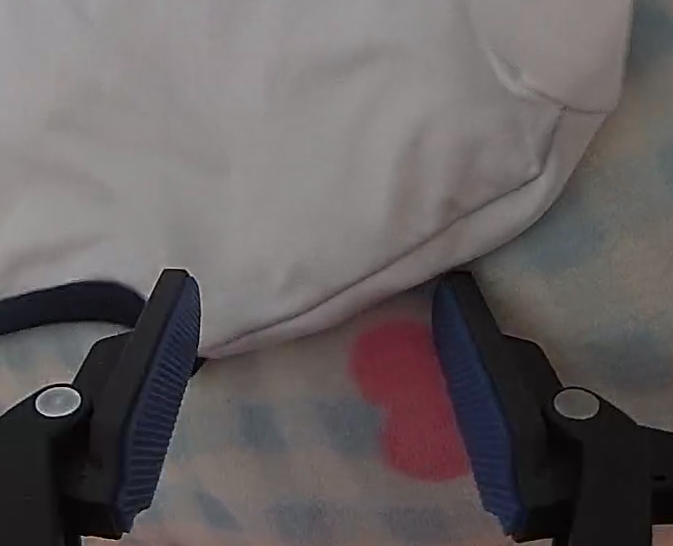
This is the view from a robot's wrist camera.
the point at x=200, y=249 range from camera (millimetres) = 148
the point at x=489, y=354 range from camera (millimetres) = 94
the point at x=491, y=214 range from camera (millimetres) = 107
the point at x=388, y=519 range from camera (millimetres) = 130
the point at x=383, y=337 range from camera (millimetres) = 127
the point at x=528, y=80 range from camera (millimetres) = 96
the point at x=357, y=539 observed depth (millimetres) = 136
